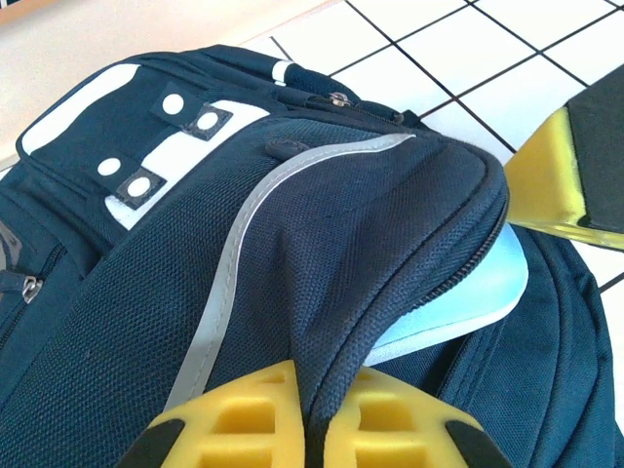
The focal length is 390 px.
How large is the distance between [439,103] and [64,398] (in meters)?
0.358

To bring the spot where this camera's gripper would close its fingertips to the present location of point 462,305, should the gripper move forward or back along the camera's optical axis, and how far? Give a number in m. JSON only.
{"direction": "forward", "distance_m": 0.025}

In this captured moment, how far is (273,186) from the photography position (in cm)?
12.3

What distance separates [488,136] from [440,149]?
0.259 m

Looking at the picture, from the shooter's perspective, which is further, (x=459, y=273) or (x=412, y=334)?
(x=412, y=334)

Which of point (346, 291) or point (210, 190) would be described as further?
point (210, 190)

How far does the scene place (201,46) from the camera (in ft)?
1.442

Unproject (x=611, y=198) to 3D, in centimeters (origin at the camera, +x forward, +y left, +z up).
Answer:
(9.9, -7.8, 1.0)

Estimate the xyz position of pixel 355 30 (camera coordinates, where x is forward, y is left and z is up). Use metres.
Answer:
(0.424, -0.050, 0.227)

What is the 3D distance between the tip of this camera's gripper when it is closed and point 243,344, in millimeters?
27

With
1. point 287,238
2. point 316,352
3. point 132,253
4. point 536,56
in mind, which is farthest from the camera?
point 536,56

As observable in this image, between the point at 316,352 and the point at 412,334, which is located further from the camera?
the point at 412,334

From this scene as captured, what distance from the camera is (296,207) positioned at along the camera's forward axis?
11.3 centimetres

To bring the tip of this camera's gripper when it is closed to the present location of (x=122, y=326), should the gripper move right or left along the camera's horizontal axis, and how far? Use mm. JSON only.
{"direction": "left", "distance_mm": 61}

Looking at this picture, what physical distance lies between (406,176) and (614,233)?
0.196 feet

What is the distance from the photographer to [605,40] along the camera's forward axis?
366 millimetres

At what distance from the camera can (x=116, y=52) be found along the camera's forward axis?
405mm

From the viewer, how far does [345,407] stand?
0.224 ft

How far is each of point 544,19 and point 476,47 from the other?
0.078 m

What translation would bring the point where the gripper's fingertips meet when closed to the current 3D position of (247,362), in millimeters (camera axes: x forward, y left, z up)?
(15, 19, -1)

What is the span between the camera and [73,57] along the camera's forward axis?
389mm

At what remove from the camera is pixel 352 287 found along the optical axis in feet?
0.274

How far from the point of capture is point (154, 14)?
395mm

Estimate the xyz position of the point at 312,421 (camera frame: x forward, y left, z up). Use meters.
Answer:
(0.067, 0.000, -0.032)

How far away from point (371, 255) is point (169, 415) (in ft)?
0.169

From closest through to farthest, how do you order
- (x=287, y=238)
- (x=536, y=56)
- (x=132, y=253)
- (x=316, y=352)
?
(x=316, y=352) < (x=287, y=238) < (x=132, y=253) < (x=536, y=56)

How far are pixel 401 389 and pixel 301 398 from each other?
0.063 feet
